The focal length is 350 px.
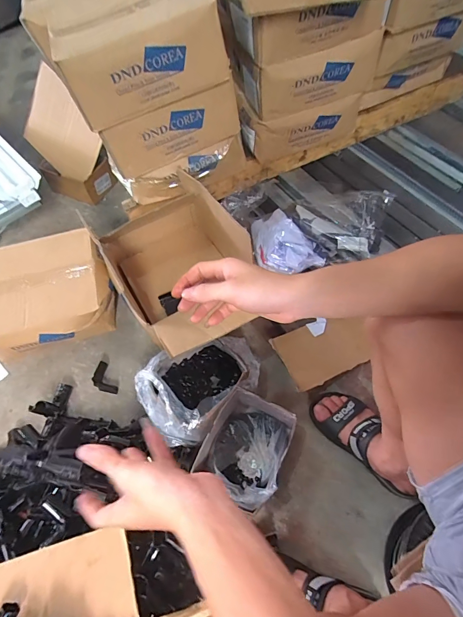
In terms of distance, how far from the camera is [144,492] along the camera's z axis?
1.023ft

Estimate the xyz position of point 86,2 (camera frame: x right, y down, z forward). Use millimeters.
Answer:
(-313, -662, 760)

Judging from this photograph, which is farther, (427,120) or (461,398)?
(427,120)

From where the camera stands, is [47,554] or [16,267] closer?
[47,554]

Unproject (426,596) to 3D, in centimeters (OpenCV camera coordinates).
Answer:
(24.5, 36.2, 44.4)

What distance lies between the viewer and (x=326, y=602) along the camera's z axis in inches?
22.18

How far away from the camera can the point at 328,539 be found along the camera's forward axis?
676 mm

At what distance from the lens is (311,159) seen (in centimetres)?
111.3

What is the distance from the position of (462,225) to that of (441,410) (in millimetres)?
789

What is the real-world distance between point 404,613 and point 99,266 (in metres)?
0.851

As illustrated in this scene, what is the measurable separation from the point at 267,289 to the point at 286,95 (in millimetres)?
694

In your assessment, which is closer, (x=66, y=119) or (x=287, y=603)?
(x=287, y=603)

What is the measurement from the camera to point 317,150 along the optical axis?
1.070 meters

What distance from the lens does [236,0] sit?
70.4cm

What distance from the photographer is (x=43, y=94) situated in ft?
3.405

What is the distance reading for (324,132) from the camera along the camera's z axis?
38.95 inches

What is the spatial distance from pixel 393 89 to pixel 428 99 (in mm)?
215

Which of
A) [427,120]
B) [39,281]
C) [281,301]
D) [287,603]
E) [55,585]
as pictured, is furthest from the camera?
[427,120]

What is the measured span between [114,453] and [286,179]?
95.9 cm

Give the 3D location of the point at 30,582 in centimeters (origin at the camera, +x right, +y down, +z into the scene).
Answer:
(-31.1, 42.6, 54.7)

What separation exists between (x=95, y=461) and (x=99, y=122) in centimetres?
64.6

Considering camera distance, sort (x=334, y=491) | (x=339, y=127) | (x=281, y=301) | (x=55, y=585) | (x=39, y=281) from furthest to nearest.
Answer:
(x=339, y=127)
(x=39, y=281)
(x=334, y=491)
(x=55, y=585)
(x=281, y=301)

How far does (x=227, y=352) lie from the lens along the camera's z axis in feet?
2.716
